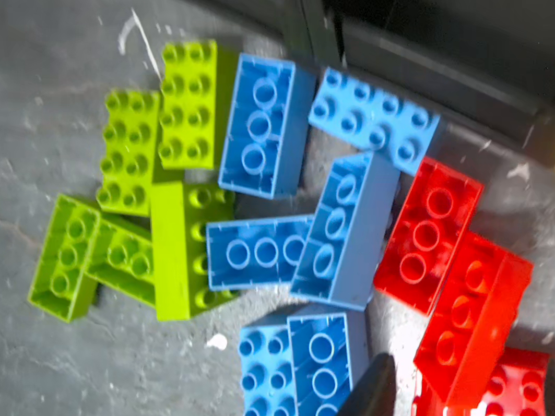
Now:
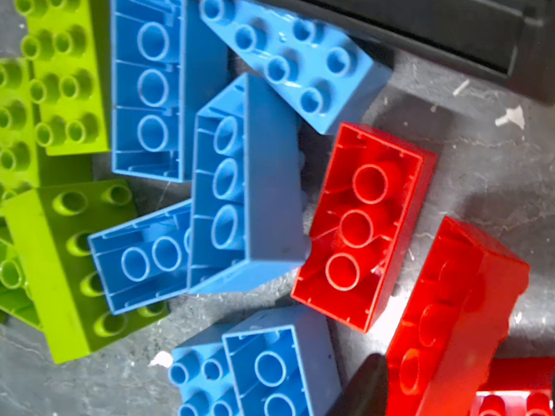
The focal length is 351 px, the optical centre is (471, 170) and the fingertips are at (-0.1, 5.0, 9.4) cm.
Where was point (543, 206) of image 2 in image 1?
[539, 239]
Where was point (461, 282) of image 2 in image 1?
[485, 280]
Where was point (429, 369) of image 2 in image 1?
[463, 345]
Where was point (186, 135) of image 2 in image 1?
[281, 163]
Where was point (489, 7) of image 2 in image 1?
[517, 108]
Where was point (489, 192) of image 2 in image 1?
[499, 225]
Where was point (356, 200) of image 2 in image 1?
[428, 214]
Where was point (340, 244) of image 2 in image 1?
[412, 247]
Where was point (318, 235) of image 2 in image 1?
[395, 240]
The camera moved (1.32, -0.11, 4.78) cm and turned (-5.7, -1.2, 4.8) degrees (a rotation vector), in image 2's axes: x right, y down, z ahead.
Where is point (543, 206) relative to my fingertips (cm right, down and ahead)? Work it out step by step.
Match in image 1: (539, 239)
Lens distortion: small, but non-square pixels can throw off triangulation
Depth by eye ≈ 13.4 cm
Right of the camera = (x − centre x) × depth / focal length = (543 − 471) × 13.4 / 351 = 2.7 cm
Down from the camera = (y − centre y) × depth / focal length = (206 − 170) × 13.4 / 351 = 1.4 cm
From the fingertips = (right, down, depth) − fingertips = (2.7, 1.4, 13.4) − (-0.1, 5.0, 9.4) = (2.8, -3.6, 4.0) cm
Between the fingers? no
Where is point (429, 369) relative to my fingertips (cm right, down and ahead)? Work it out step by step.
Match in image 1: (463, 345)
Lens distortion: small
Corrected for the turn = (463, 345) rotated by (5.7, 1.2, -4.8) degrees = (483, 303)
Disparity in y = 303 − 369 = -66 px
Pixels from centre = 303 − 170 = 133 px
Depth = (focal length × move down − pixels from centre × move ahead) / disparity = (351 × (-0.11) − 133 × 4.78) / (-66) = (-38.61 − 635.74) / (-66) = -674.35 / (-66) = 10.2 cm
Right of the camera ≈ -1.2 cm
Down from the camera ≈ 5.4 cm
From the fingertips = (right, down, depth) − fingertips = (-1.2, 5.4, 10.2) − (-0.1, 5.0, 9.4) = (-1.1, 0.4, 0.8) cm
Between the fingers? maybe
